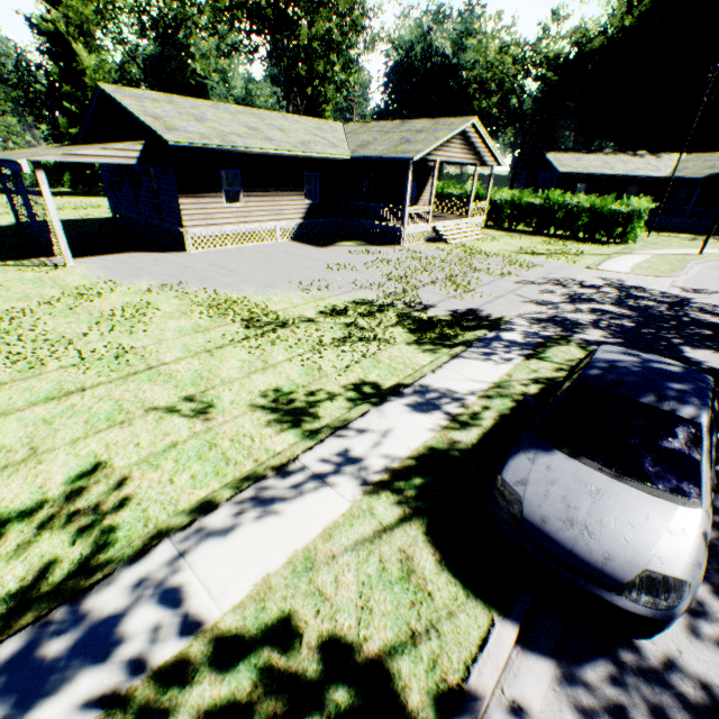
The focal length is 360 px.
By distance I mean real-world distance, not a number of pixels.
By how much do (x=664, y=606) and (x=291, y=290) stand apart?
1165cm

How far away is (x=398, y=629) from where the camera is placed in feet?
10.9

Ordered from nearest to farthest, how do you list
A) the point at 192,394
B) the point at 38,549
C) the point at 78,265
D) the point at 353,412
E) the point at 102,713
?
1. the point at 102,713
2. the point at 38,549
3. the point at 353,412
4. the point at 192,394
5. the point at 78,265

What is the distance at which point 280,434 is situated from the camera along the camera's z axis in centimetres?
584

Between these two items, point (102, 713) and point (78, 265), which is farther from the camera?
point (78, 265)

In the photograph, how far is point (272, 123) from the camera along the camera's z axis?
20.5 m

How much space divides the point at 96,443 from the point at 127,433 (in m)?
0.42

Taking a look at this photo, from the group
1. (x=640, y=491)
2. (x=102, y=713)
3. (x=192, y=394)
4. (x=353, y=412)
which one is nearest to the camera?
(x=102, y=713)

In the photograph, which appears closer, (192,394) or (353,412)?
(353,412)

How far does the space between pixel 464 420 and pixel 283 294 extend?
26.3 ft

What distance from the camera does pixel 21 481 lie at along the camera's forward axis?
15.7 ft

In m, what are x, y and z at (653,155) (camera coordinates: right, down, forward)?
(31.08, -21.57, 38.03)

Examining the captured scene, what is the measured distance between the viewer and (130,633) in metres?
3.22

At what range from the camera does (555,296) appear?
13305 mm

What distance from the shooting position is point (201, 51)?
68.6 metres

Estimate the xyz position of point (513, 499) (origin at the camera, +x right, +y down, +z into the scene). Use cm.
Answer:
(164, 149, 382)

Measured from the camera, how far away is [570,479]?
150 inches

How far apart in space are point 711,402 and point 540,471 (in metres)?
2.76

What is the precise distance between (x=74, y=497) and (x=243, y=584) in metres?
2.69

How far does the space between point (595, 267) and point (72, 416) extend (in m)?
20.7

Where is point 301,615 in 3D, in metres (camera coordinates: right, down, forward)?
(-0.55, 2.42, 3.41)

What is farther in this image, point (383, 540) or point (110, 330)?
point (110, 330)

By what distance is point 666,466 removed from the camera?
378cm
